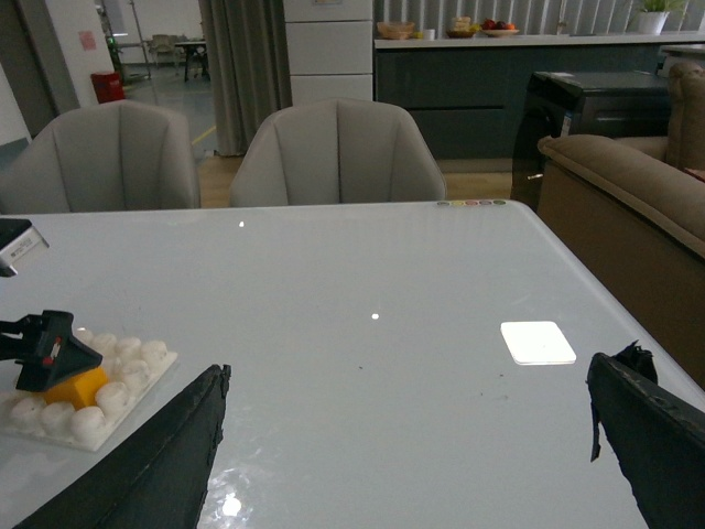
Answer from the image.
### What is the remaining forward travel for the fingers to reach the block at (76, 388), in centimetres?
Moving straight along its axis, the tool tip reaches the level of the block at (76, 388) after 20.7 cm.

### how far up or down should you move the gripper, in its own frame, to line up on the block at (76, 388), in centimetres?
The gripper's vertical error to the block at (76, 388), expressed in its own frame, is 21.7 cm down.

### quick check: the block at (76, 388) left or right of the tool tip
With the gripper as reference, the block at (76, 388) sits to the left.

